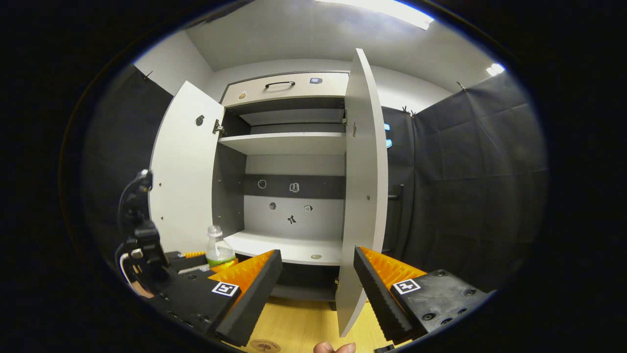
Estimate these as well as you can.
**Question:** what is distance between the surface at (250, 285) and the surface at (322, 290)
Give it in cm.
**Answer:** Roughly 65.2 cm.

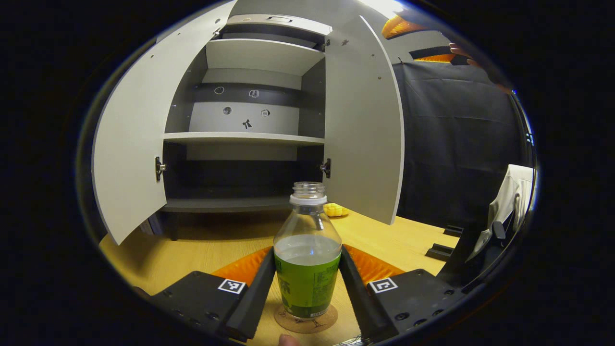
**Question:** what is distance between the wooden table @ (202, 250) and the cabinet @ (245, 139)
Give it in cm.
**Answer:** Roughly 36.3 cm.

